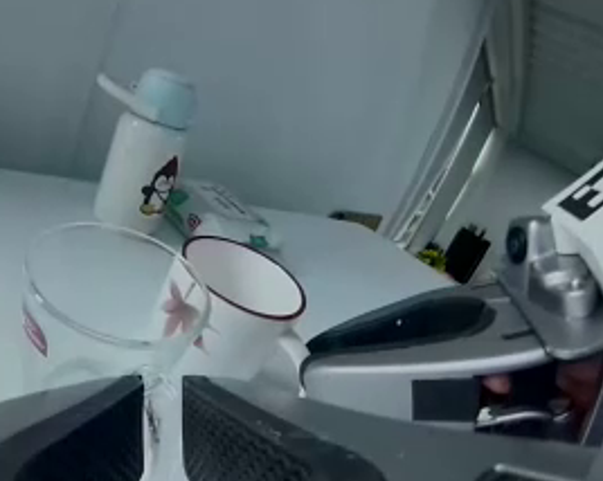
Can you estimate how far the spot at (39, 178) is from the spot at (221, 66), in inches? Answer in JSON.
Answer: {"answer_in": 16.0}
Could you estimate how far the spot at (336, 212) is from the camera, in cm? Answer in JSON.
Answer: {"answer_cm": 137.4}
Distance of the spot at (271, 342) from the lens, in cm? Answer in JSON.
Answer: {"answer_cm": 18.3}
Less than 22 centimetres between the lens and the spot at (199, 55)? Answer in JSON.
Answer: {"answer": false}
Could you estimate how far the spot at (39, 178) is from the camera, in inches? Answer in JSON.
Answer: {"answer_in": 13.4}
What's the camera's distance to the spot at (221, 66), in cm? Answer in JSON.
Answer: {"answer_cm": 59.2}
